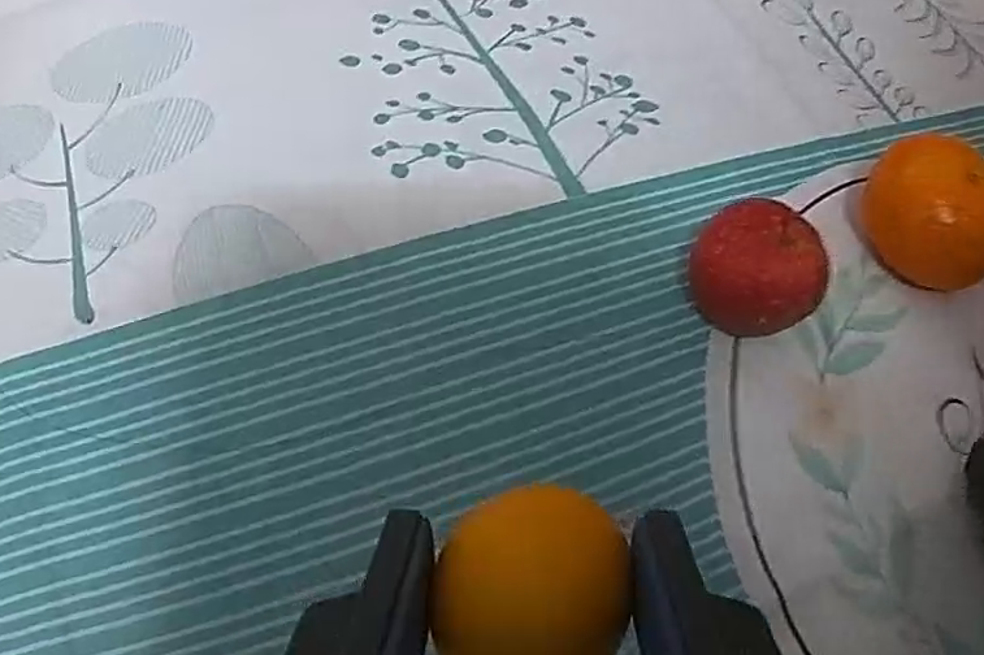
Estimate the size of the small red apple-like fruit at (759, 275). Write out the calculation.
Physical span: about 3.1 cm
Edge pixels: (725, 207), (786, 328)
Apparent span = sqrt((786 - 725)^2 + (328 - 207)^2) = 136 px
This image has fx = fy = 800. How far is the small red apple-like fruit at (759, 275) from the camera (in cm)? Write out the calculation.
Depth = focal length * physical span / apparent span = 800 * 3.1 / 136 = 18.2 cm
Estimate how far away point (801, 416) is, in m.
0.186
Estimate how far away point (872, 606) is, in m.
0.166
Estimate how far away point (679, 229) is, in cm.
20.8
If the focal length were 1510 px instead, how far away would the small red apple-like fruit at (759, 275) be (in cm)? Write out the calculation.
Depth = focal length * physical span / apparent span = 1510 * 3.1 / 136 = 34.4 cm
